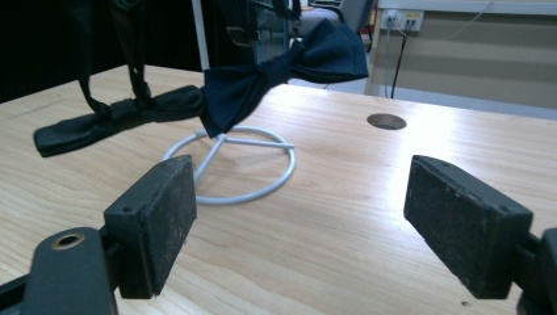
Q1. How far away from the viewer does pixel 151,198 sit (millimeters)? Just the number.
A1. 69

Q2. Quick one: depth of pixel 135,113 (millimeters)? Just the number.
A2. 178

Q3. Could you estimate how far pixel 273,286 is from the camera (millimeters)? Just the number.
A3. 179

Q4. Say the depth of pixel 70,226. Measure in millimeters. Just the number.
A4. 223

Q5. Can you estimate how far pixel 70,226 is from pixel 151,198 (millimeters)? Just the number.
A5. 208

